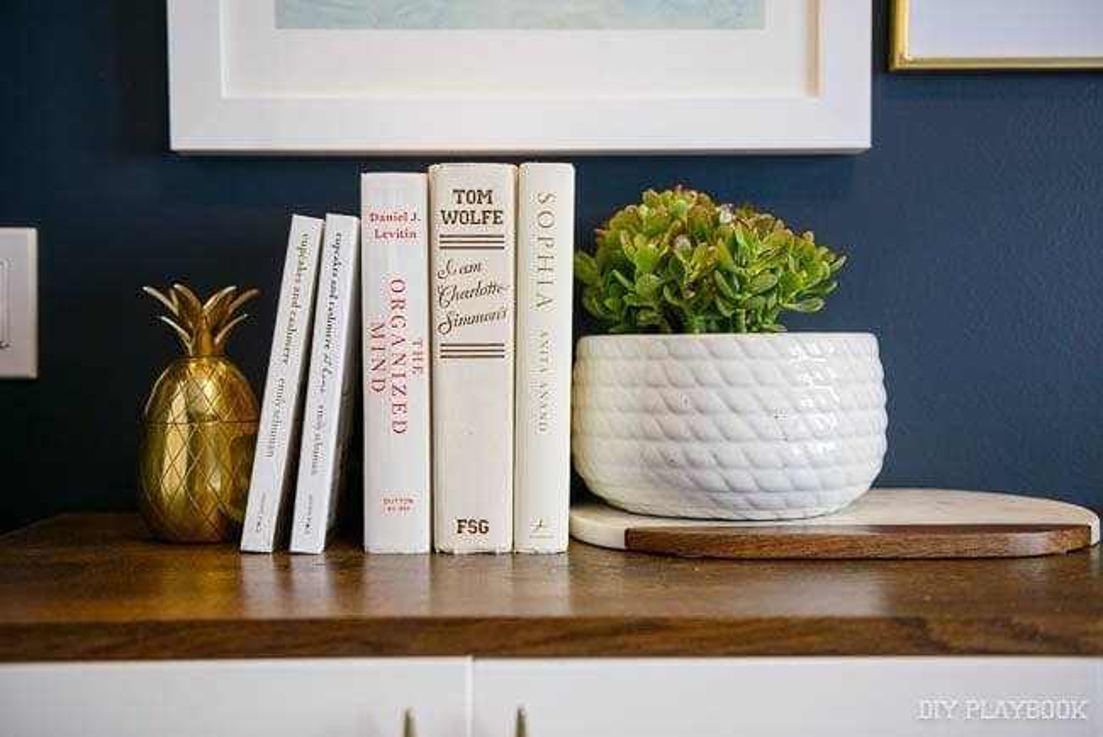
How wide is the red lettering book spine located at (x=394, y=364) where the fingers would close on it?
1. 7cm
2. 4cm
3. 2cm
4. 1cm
2.
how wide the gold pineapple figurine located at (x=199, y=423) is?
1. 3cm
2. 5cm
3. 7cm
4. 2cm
3.
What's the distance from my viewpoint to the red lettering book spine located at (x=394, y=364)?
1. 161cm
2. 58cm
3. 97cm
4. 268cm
3.
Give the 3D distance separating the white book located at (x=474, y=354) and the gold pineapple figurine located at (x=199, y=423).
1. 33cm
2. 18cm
2.
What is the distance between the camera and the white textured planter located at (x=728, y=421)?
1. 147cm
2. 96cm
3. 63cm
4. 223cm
2.
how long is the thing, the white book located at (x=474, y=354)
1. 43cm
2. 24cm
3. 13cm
2.
